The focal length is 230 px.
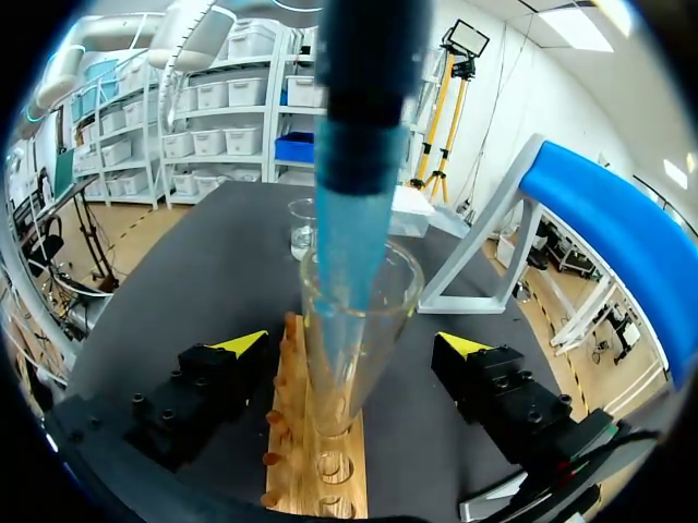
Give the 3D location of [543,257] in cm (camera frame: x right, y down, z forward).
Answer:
(160.8, 2.7, 146.0)

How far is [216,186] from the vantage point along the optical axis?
1.671 m

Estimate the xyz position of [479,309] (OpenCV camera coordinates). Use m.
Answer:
(0.193, 0.086, 0.310)

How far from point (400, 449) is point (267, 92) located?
1.895 meters

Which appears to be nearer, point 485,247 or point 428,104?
point 428,104

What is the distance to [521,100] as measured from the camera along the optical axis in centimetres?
160.4

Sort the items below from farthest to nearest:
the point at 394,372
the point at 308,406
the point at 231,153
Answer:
1. the point at 231,153
2. the point at 394,372
3. the point at 308,406

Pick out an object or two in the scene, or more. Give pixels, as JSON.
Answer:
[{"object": "tube", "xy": [360, 360]}]

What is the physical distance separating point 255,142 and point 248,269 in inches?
67.70

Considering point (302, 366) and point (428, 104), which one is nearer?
point (302, 366)

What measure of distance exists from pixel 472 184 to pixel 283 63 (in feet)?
7.246

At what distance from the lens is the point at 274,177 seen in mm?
1712

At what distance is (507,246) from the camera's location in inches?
71.80

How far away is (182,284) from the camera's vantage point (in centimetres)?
26.6

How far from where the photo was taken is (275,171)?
1715 mm

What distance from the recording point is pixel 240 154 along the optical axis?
159.8 centimetres

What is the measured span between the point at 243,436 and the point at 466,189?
8.852 feet

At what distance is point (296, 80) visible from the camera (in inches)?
46.93
